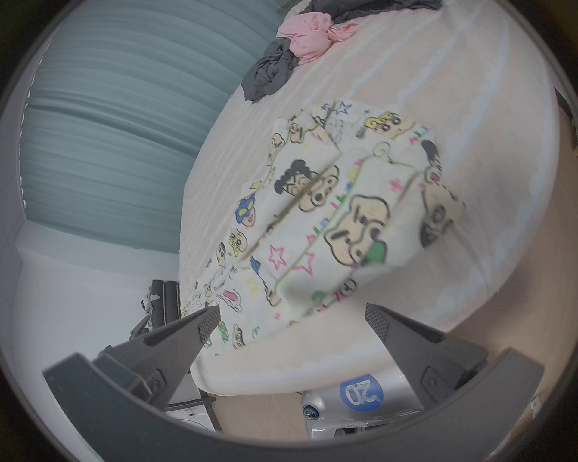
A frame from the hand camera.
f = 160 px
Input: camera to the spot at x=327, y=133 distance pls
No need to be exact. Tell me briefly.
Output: Approximately 6in.
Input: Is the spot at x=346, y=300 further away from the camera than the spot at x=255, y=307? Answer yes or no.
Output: no
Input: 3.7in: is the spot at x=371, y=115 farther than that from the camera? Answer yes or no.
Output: yes
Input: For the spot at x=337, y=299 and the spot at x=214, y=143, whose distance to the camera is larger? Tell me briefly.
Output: The spot at x=214, y=143, by depth.
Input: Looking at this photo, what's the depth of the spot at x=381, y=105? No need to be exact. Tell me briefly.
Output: Close to 5in.
